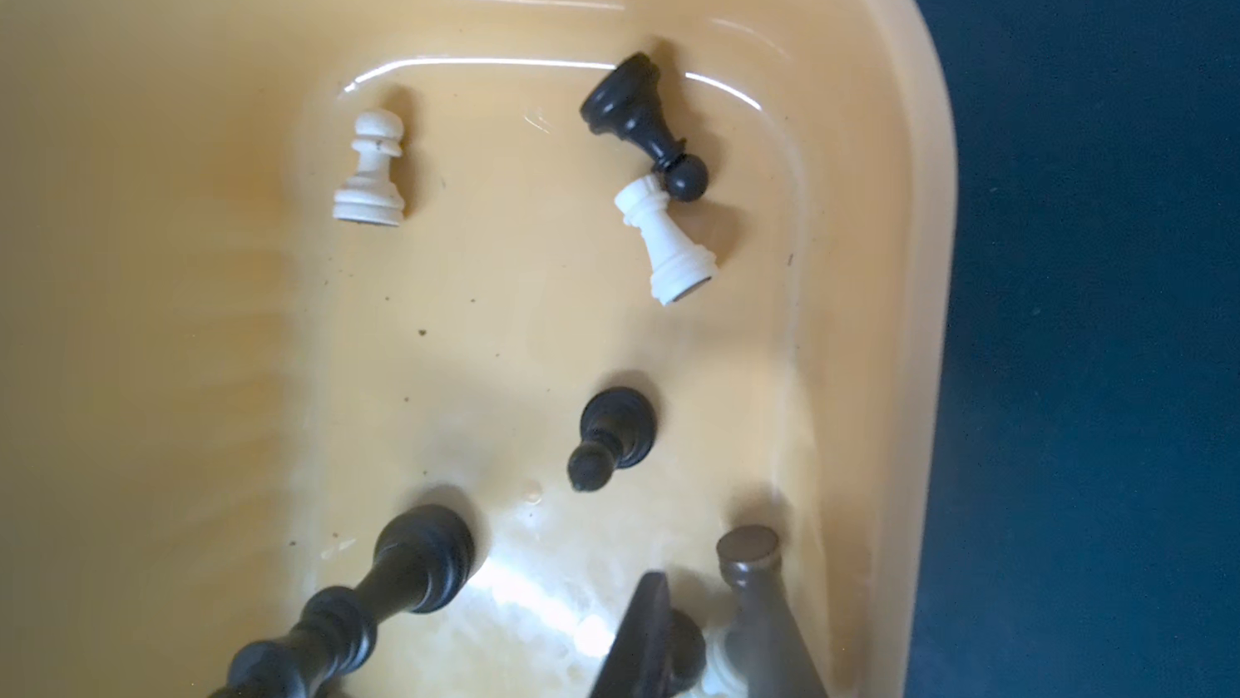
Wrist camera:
What's the black pawn near (620, 416)'s width?
0.7 inches.
From this vantage point, how far off is the black pawn near (620, 416)?
A) 2.8 inches B) 5.5 inches C) 10.9 inches D) 21.5 inches
B
